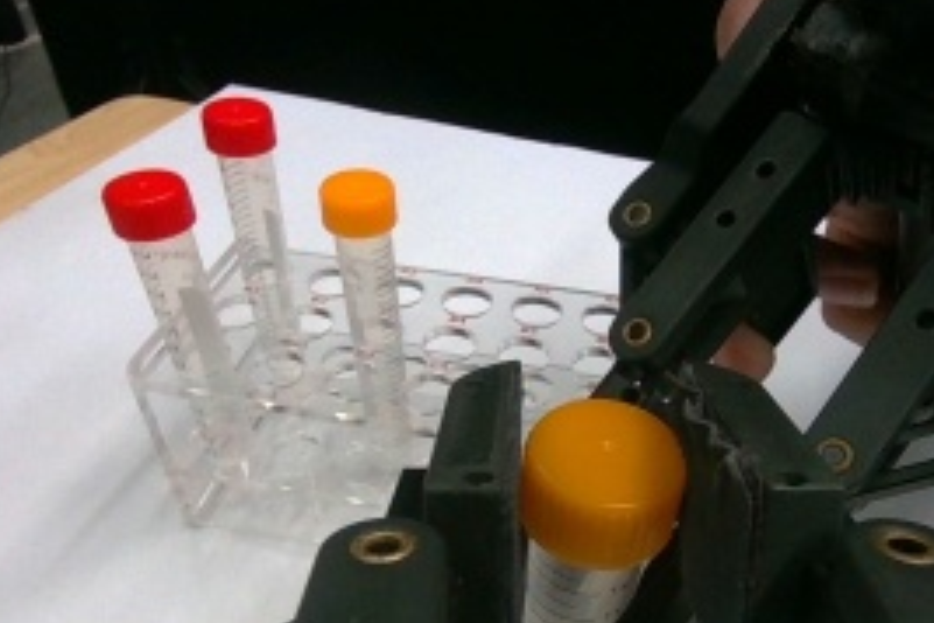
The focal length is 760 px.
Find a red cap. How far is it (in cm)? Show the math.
Position in the image: (148, 201)
Edge pixels: (108, 218), (188, 192)
Apparent size = sqrt((188 - 108)^2 + (218 - 192)^2) = 84 px
Physical size ≈ 2.0 cm
Distance from the camera = focal length * physical size / apparent size = 760 * 2.0 / 84 = 18.1 cm
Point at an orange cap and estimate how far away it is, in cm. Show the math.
Position in the image: (603, 456)
Edge pixels: (603, 400), (603, 568)
Apparent size = 568 - 400 = 168 px
Physical size ≈ 2.2 cm
Distance from the camera = focal length * physical size / apparent size = 760 * 2.2 / 168 = 10.0 cm
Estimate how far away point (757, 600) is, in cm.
7.6
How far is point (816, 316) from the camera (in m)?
0.379
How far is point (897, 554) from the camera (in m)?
0.069
